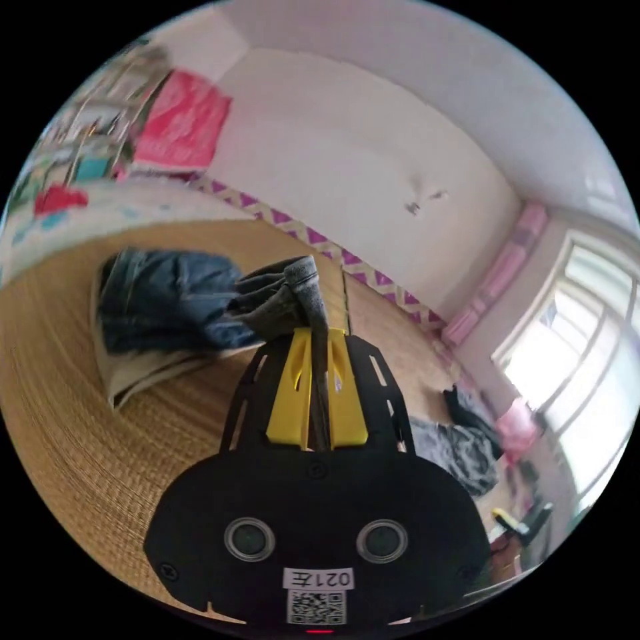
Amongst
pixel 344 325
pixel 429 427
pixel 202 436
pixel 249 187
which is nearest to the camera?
pixel 202 436

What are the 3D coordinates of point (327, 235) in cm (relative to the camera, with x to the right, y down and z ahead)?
(6.9, -115.0, 217.8)

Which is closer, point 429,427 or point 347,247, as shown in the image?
point 429,427

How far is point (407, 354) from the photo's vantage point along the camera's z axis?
1.232m

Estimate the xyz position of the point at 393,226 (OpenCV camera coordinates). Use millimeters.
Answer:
(900, -1260, 2052)

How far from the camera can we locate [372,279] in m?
2.438

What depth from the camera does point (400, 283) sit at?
7.987 ft

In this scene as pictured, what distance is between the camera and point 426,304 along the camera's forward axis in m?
2.533

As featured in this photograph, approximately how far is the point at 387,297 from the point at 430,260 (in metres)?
0.794

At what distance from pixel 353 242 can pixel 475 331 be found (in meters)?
2.078

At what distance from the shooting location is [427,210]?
6.135ft

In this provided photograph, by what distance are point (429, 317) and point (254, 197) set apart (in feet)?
9.803

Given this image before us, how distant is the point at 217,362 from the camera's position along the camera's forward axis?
40.1 centimetres

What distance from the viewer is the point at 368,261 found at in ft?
7.612

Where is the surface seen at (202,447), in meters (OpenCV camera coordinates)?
(-0.210, 0.211, 0.251)

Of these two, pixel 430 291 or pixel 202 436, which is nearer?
pixel 202 436

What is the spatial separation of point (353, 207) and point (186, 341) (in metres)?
2.316

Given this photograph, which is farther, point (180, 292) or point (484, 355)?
point (484, 355)

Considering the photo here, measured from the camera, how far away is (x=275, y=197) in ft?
6.374

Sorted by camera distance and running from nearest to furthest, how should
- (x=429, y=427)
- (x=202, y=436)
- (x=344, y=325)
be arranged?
(x=202, y=436)
(x=429, y=427)
(x=344, y=325)

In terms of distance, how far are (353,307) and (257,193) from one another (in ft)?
6.355

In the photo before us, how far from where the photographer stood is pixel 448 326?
7.883 feet

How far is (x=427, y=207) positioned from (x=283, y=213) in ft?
5.927
